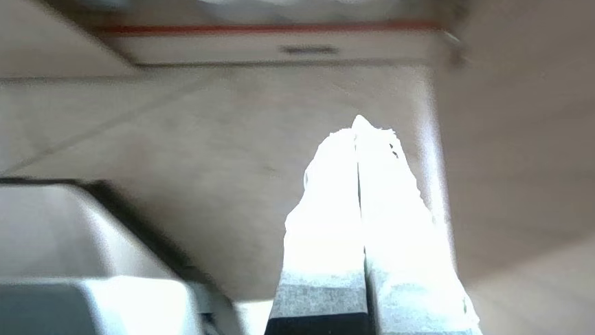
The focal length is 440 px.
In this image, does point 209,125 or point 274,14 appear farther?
point 209,125

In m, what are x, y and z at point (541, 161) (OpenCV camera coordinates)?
(0.194, -0.004, 0.338)

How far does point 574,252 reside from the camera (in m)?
0.307

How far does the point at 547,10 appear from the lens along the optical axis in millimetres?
308

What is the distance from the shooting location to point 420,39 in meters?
0.584

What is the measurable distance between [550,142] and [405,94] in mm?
357

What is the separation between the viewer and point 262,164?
0.663 m

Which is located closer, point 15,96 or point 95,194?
point 95,194

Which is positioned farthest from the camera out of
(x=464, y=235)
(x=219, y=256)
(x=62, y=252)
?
(x=219, y=256)

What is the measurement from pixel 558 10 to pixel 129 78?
1.862ft

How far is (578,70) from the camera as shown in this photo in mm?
279

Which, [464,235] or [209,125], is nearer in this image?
[464,235]

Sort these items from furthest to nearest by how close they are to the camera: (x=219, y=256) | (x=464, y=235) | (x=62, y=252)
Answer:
(x=219, y=256), (x=464, y=235), (x=62, y=252)

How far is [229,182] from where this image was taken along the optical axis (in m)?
0.662

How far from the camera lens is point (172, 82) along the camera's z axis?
2.189 ft

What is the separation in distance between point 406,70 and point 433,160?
0.477 ft

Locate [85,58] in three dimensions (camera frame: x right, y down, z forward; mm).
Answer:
(-247, -127, 526)

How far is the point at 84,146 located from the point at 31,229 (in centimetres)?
27.5

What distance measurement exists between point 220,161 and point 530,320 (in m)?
0.452

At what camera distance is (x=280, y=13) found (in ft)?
1.747

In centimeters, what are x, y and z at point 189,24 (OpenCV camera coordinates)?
(-14.1, -18.8, 58.4)

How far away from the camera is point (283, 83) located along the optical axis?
66.7 centimetres

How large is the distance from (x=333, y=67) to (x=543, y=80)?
377mm
